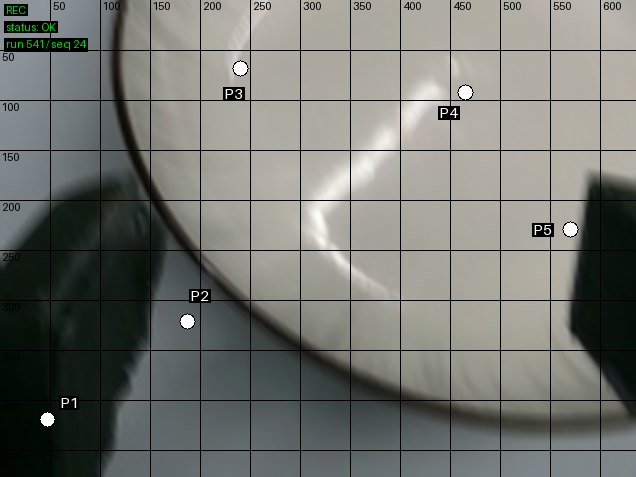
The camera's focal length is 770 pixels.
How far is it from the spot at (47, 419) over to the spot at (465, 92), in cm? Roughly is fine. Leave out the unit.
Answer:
18
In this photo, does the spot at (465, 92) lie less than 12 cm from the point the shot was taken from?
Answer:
No.
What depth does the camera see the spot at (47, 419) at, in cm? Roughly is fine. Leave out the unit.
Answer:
7
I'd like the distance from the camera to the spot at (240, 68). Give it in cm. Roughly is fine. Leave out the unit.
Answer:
21
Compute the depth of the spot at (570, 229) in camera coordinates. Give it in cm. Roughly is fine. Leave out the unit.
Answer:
21
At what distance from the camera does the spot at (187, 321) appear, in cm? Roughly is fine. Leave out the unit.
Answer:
18
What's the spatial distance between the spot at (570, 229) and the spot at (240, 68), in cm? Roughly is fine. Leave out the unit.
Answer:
10
